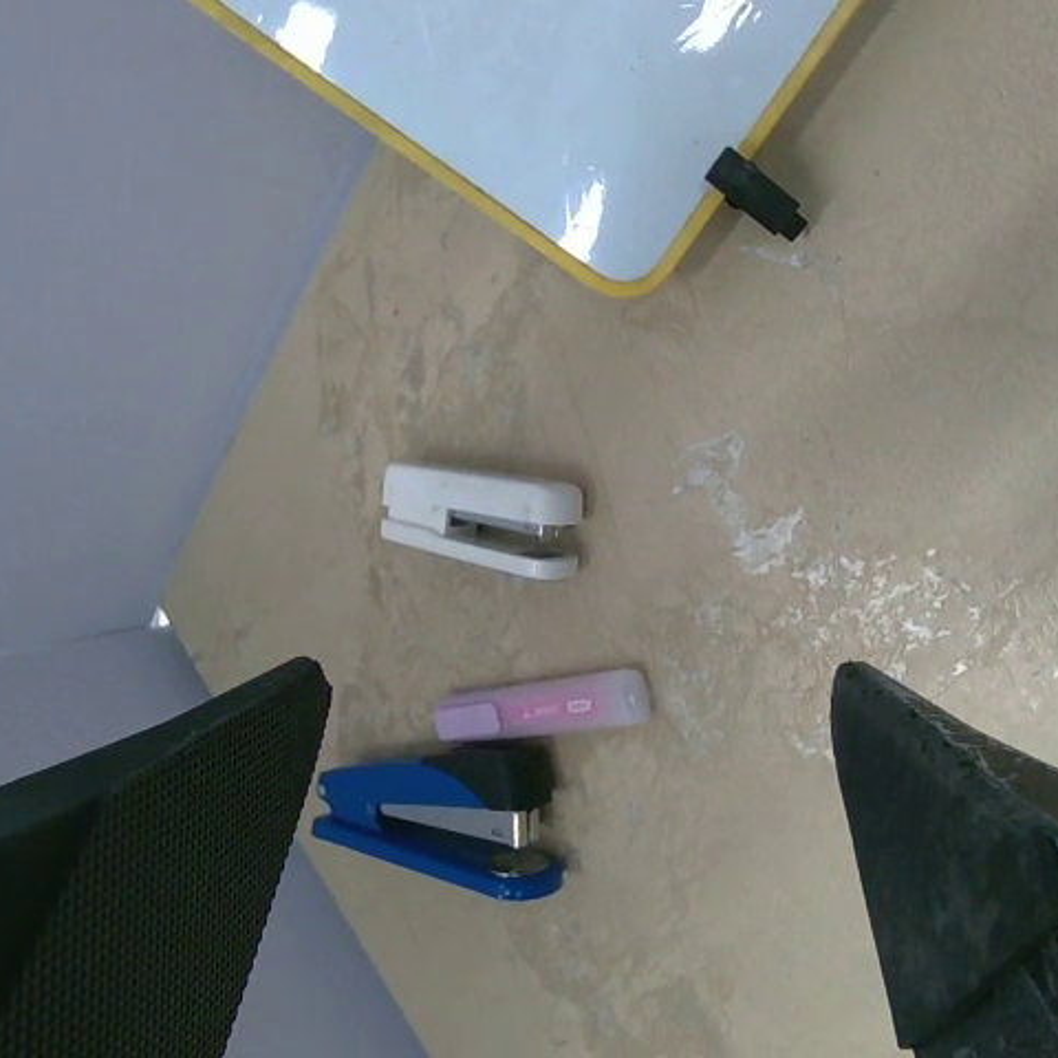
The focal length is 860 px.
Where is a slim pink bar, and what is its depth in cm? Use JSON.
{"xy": [543, 708], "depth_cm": 37.7}
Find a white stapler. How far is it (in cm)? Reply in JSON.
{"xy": [483, 521], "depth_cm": 37.8}
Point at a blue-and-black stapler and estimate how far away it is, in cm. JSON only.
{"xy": [439, 821], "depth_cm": 41.0}
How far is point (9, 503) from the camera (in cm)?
45.1
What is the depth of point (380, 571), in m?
0.451
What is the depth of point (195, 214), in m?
0.399
